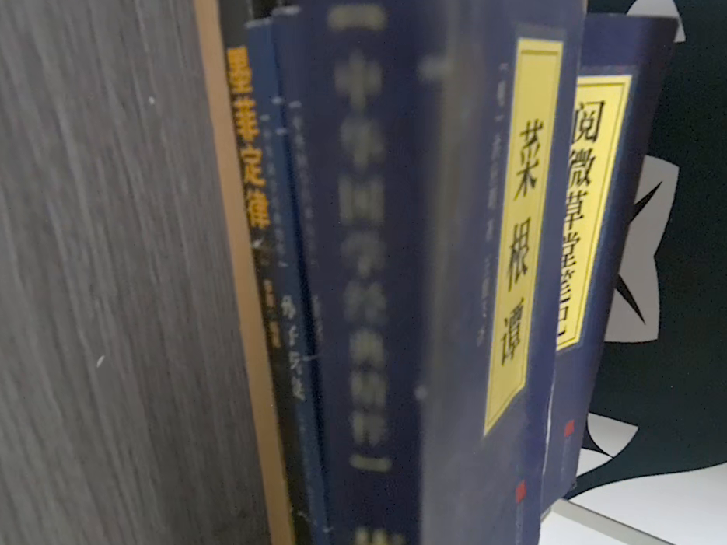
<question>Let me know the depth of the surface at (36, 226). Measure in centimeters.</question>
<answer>13.8 cm.</answer>
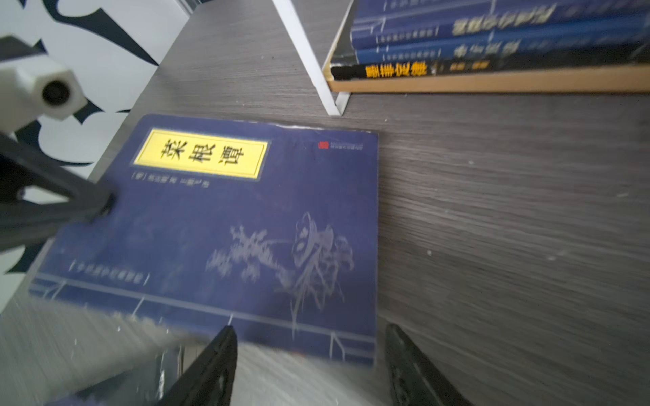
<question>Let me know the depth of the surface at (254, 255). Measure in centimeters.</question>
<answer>13.4 cm.</answer>
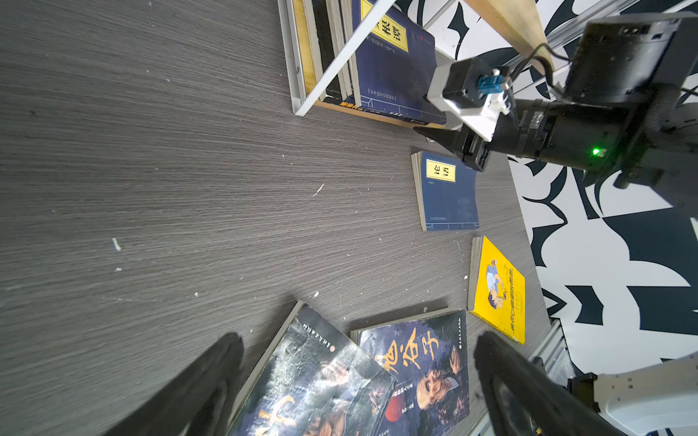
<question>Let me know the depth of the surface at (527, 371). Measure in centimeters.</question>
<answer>7.2 cm.</answer>
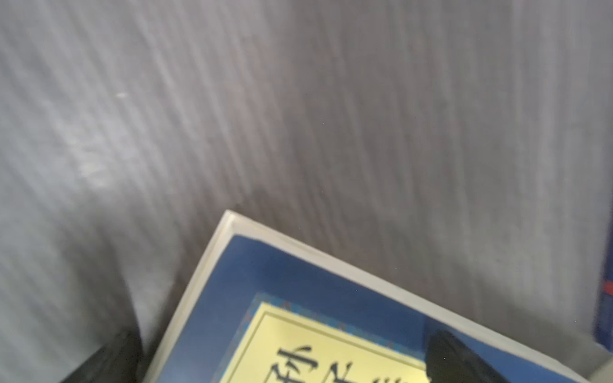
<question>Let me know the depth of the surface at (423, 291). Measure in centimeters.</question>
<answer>12.3 cm.</answer>
